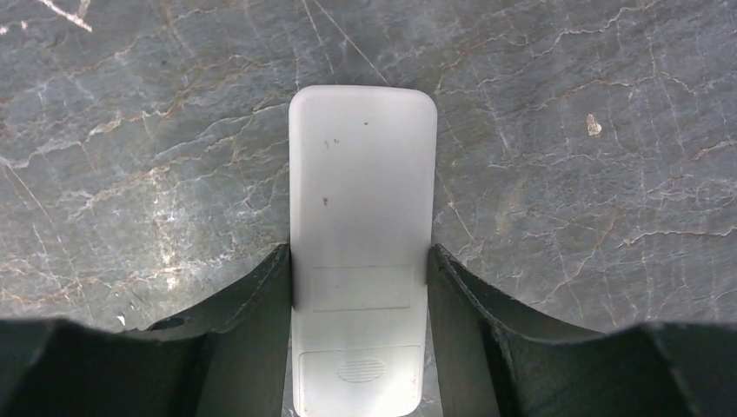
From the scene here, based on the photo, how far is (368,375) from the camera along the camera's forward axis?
0.150 metres

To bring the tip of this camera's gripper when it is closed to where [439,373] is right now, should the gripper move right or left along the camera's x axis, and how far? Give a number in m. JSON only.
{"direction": "right", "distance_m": 0.025}

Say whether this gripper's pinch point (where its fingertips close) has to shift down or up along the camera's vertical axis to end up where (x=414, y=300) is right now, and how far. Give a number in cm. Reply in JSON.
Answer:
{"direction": "down", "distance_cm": 1.9}

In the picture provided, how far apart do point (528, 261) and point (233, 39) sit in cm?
15.4

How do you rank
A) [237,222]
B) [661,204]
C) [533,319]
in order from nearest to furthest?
[533,319]
[237,222]
[661,204]

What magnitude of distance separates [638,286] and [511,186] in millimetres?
85

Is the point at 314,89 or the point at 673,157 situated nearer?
the point at 314,89

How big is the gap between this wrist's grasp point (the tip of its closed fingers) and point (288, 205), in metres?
0.035

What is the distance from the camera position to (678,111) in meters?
0.167

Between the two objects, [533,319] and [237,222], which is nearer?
[533,319]

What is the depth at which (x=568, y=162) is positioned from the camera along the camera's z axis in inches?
6.46

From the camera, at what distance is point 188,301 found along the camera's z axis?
0.154 meters

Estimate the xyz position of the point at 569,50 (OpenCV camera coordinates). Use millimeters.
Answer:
(85, -66, 156)

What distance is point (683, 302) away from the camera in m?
0.185

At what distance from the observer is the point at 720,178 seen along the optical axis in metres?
0.175

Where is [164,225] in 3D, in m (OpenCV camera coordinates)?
(-0.080, 0.006, 0.147)

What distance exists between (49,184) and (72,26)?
5.8 cm

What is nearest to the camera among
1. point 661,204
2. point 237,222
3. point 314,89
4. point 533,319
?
point 533,319

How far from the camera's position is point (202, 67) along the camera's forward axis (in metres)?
0.139

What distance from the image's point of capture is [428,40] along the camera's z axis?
0.148 metres

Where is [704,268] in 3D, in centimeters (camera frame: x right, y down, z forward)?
(16.6, 2.9, 18.3)

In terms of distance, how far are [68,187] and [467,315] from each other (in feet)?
0.492

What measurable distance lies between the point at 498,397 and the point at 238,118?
0.126 meters

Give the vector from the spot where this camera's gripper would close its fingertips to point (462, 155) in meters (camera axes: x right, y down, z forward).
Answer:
(0.042, -0.040, 0.008)

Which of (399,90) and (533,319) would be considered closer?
(533,319)

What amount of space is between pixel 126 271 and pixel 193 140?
0.194 feet

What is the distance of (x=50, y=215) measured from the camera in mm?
141
